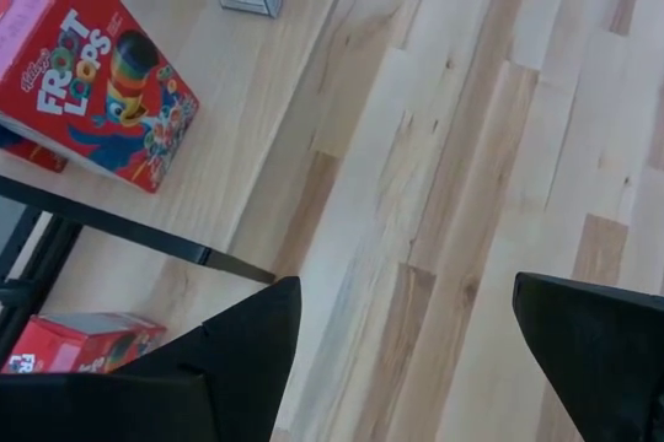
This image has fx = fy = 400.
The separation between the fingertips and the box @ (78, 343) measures 26.6 cm.
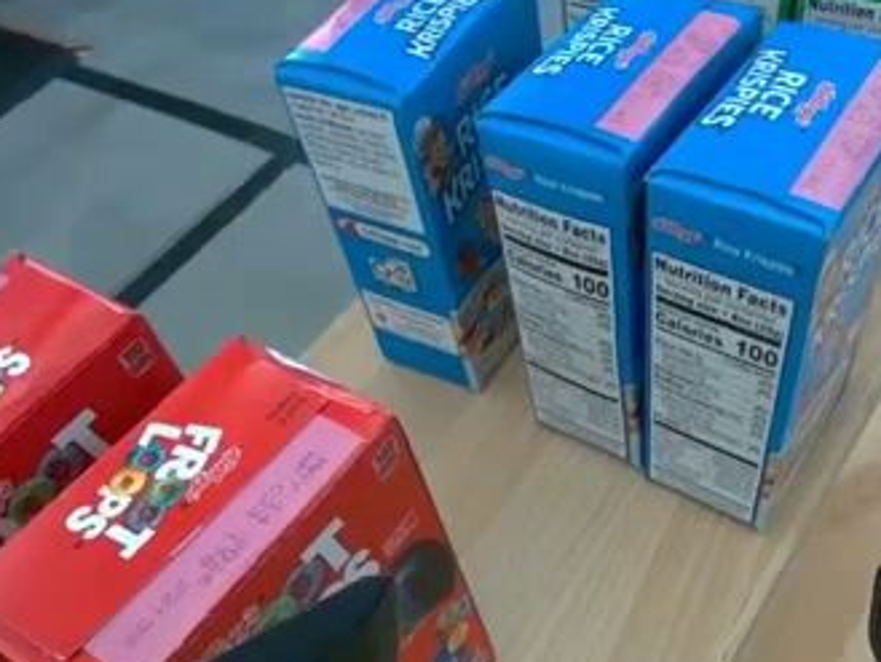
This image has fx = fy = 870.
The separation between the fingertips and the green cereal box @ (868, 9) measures 22.7 cm.
